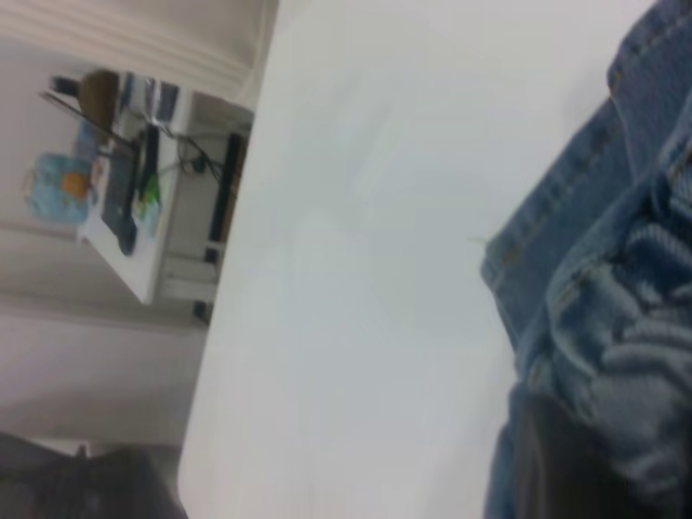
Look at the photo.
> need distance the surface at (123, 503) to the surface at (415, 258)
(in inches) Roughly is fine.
92
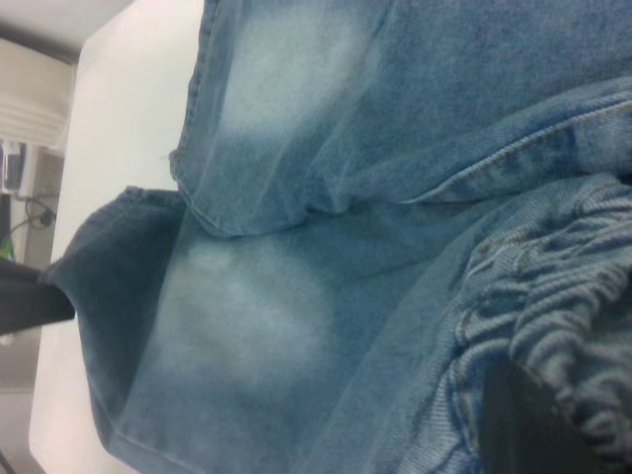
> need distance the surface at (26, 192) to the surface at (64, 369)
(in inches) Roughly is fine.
43
